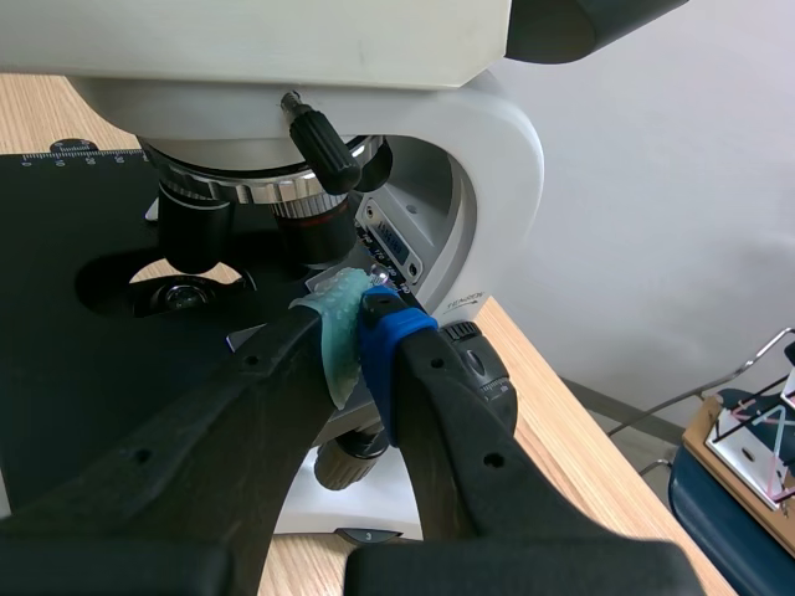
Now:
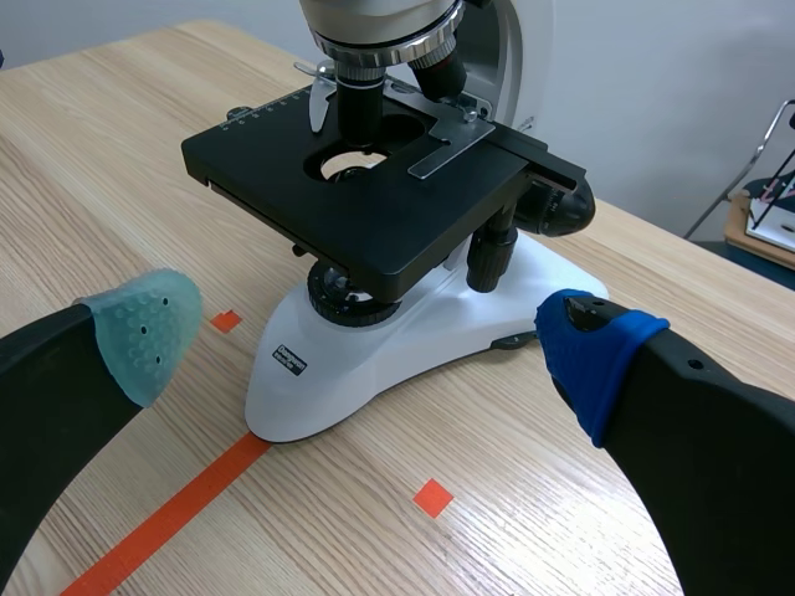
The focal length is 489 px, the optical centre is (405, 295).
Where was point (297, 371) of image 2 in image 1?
hidden
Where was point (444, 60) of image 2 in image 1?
[319, 215]
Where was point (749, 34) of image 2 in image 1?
[776, 249]
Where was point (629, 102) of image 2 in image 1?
[642, 262]
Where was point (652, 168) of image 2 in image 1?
[641, 333]
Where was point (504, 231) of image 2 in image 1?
[371, 436]
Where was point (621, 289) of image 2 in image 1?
hidden
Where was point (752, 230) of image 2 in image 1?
[712, 442]
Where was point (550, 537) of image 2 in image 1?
out of view
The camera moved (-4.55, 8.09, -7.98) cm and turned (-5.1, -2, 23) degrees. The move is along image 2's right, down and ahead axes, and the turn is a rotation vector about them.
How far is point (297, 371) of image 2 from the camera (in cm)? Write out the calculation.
In image 1: hidden, so can't triangulate
Estimated depth ≈ 31.2 cm
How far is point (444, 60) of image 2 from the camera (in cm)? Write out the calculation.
In image 1: (319, 215)
Lens distortion: small
With the camera's turn undone = (319, 215) rotated by (5.1, 2, -23) degrees = (302, 209)
Parallax in y = 209 - 60 = 149 px
Pixels from centre = 209 - 295 = -86 px
Depth = (focal length · move down - pixels from centre · move ahead) / parallax = (489 · 8.09 - (-86) · (-7.98)) / 149 = (3956.01 - 686.28) / 149 = 3269.73 / 149 = 21.9 cm
